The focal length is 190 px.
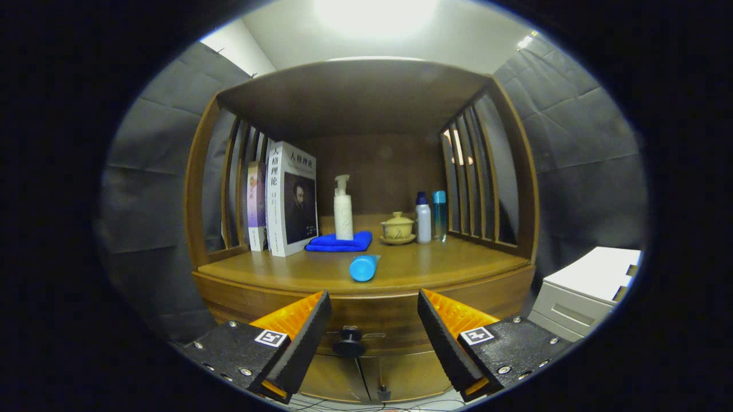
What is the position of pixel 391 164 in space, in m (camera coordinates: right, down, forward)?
(0.061, -0.175, 0.563)

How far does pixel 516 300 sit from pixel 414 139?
0.575m

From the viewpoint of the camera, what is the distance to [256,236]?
0.376 metres

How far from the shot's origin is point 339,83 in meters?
0.274

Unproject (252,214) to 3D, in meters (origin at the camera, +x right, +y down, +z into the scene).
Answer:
(-0.278, 0.002, 0.375)

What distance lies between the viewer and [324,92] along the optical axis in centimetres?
30.1

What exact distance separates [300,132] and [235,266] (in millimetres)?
456

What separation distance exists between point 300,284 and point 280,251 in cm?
16.4

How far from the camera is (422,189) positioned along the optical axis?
0.565m

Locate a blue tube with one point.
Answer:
[364, 267]

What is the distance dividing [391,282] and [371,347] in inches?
4.51

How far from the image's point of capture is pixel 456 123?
408 millimetres

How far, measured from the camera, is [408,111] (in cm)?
40.5

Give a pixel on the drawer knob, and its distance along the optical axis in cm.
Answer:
(349,341), 17.0 cm

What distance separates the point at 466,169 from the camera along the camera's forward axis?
1.328 feet

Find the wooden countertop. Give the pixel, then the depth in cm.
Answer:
[435,266], 26.3 cm

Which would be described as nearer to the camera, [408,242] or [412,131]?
[408,242]

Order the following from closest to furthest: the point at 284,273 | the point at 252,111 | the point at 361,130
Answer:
the point at 284,273
the point at 252,111
the point at 361,130

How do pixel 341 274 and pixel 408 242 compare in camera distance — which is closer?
pixel 341 274

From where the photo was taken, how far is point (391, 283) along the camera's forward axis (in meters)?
0.211
